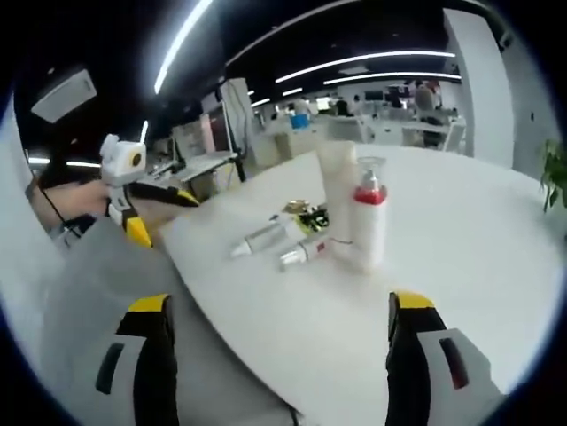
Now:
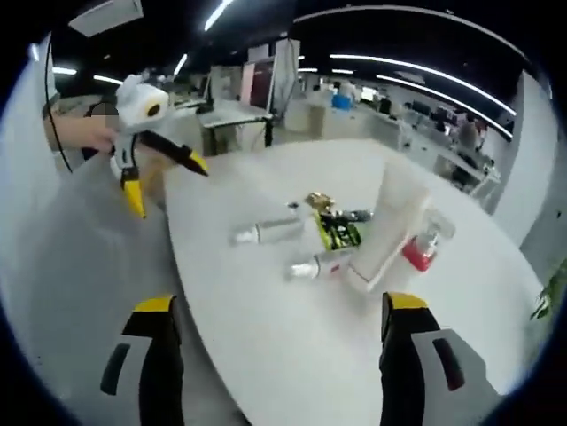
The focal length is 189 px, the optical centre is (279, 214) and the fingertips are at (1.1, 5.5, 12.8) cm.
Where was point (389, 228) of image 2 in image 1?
[339, 189]
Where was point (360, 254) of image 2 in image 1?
[332, 224]
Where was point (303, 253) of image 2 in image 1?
[289, 246]
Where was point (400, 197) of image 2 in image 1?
[334, 160]
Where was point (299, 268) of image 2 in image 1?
[288, 256]
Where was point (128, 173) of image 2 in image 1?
[128, 213]
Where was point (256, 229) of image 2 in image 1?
[246, 242]
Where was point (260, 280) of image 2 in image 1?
[259, 278]
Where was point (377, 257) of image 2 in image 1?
[345, 218]
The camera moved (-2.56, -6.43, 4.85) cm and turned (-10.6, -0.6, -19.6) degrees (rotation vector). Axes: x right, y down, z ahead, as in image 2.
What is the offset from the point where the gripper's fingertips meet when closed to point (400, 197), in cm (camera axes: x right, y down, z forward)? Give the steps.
Match in image 1: (334, 160)
Lens distortion: large, but it mostly cancels out here
Without the rotation = (334, 160) rotated by (10.6, 0.6, 19.6) degrees = (362, 144)
Disparity in y = 144 − 197 = -53 px
Pixels from centre = 144 − 214 = -70 px
Depth = (focal length × move down − pixels from centre × move ahead) ÷ disparity = (189 × (-6.43) − (-70) × 4.85) ÷ (-53) = (-1215.27 − (-339.5)) ÷ (-53) = -875.77 ÷ (-53) = 16.5 cm
Right of the camera ≈ 12.3 cm
Down from the camera ≈ -1.8 cm
Offset = (right, down, depth) − fingertips = (12.3, -1.8, 16.5) − (1.1, 5.5, 12.8) = (11.2, -7.3, 3.7) cm
Between the fingers? no
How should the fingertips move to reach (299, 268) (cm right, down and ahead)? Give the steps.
Match in image 1: (288, 256)
Lens distortion: small
Without the rotation = (288, 256) rotated by (10.6, 0.6, 19.6) degrees = (281, 222)
Disparity in y = 222 − 268 = -46 px
Pixels from centre = 222 − 214 = 8 px
Depth = (focal length × move down − pixels from centre × move ahead) ÷ disparity = (189 × (-6.43) − 8 × 4.85) ÷ (-46) = (-1215.27 − 38.8) ÷ (-46) = -1254.07 ÷ (-46) = 27.3 cm
Right of the camera ≈ 3.0 cm
Down from the camera ≈ 8.1 cm
Offset = (right, down, depth) − fingertips = (3.0, 8.1, 27.3) − (1.1, 5.5, 12.8) = (1.9, 2.6, 14.5) cm
Between the fingers? no
